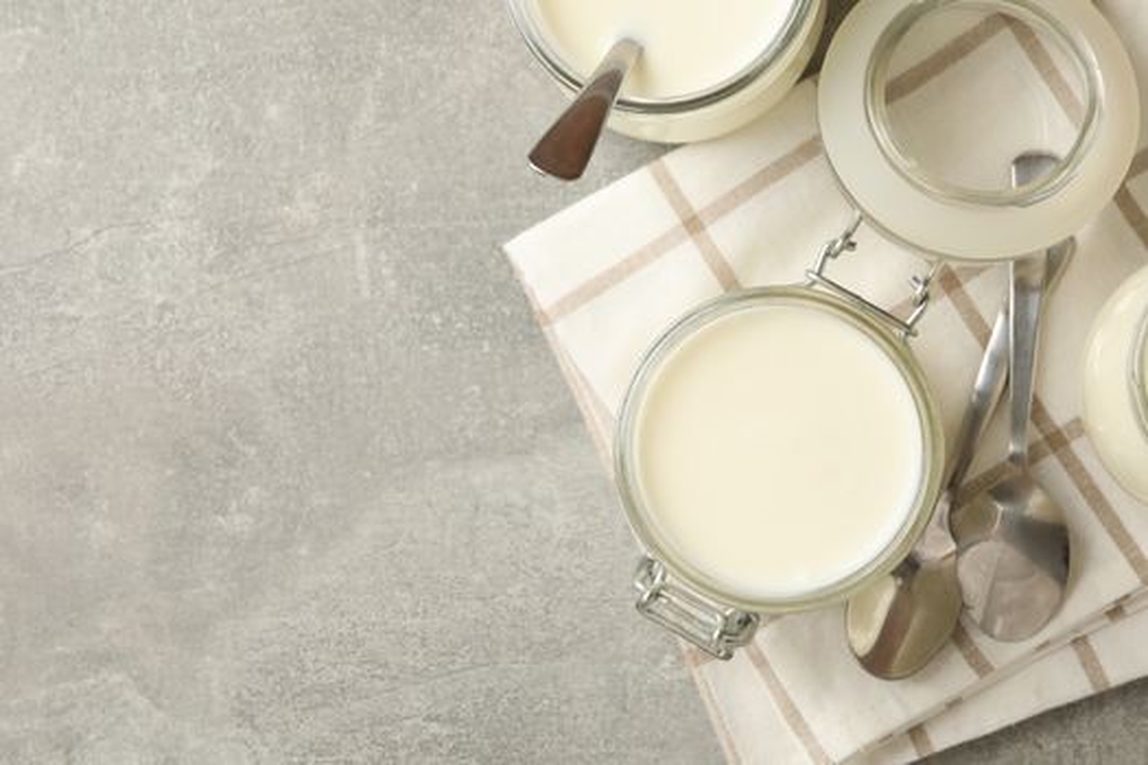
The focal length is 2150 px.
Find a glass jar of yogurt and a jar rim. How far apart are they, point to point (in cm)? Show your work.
Glass jar of yogurt: at (772, 460), depth ≈ 61.6 cm
Jar rim: at (926, 438), depth ≈ 61.0 cm
Gap across the image ≈ 4.3 cm
Depth gap = 61.6 − 61.0 = 0.6 cm
Straight-line distance = √(gap across the image² + depth gap²) = √(4.3² + 0.6²) = 4.3 cm
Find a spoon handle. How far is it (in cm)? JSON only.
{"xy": [1024, 348], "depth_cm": 62.9}
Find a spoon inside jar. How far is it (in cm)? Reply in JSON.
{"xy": [584, 116], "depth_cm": 58.6}
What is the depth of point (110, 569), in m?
0.703
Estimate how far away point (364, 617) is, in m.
0.692
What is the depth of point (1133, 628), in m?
0.639
